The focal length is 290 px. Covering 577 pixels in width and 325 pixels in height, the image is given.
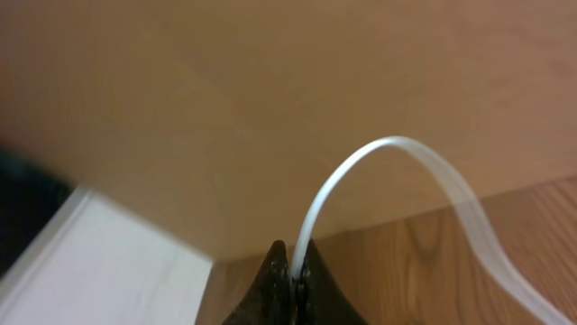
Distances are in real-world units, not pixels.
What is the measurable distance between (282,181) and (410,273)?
0.884ft

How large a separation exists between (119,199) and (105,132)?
20.1cm

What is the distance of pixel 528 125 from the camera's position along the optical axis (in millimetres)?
397

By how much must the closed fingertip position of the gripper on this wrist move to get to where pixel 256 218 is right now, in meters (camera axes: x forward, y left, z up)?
(0.537, 0.063, -0.089)

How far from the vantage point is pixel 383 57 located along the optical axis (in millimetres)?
351

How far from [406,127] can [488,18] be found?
158 millimetres

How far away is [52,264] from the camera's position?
533mm

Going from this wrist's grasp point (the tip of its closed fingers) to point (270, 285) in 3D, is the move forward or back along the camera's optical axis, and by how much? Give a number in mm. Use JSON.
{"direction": "back", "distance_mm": 29}

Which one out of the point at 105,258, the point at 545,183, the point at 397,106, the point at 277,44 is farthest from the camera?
the point at 105,258

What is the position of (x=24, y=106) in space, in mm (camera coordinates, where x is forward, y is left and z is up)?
(475, 428, 90)

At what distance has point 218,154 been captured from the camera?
0.505 meters

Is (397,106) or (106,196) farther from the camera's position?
(106,196)

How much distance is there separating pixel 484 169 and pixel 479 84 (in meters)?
0.165

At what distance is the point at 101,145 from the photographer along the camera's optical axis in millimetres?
524

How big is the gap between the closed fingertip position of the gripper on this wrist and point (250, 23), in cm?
31.6

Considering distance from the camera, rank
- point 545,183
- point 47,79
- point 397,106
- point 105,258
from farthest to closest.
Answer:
point 105,258
point 545,183
point 47,79
point 397,106

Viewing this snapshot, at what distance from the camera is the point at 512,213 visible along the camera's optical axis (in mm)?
463

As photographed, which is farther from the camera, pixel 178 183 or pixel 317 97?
pixel 178 183

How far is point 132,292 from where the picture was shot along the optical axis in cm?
62.5

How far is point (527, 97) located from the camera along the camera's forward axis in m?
0.369

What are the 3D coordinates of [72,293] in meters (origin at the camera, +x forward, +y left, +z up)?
(0.542, 0.399, -0.248)

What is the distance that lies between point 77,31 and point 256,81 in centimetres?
23.6

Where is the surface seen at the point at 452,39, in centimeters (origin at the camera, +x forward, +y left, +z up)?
(32.8, -18.8, 13.8)

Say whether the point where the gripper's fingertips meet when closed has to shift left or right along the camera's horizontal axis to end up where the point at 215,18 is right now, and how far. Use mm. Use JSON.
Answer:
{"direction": "left", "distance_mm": 82}

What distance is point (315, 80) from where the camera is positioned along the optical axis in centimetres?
38.4

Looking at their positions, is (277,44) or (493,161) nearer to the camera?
(277,44)
